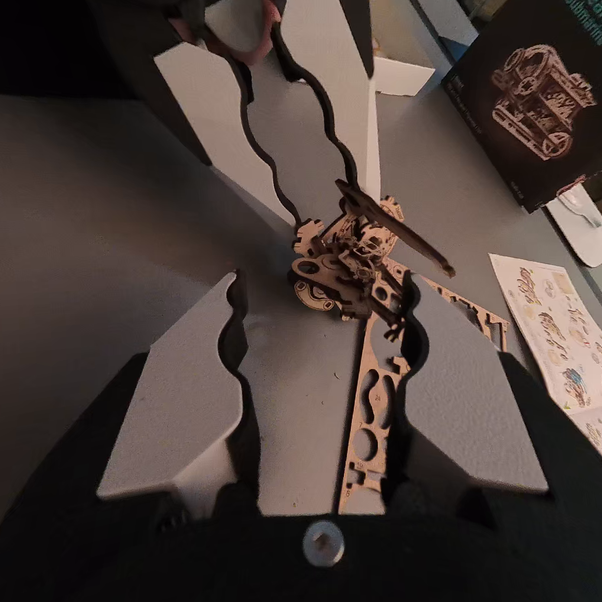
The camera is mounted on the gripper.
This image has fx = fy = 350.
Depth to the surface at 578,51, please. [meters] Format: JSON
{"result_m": 0.307}
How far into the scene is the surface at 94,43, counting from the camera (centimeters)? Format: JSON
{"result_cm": 19.7}
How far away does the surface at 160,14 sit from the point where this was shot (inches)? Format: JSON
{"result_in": 5.0}
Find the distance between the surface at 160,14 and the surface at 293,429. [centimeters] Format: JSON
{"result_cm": 17.6}
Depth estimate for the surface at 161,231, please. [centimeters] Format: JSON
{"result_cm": 18.7}
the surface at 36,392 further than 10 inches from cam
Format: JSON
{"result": false}
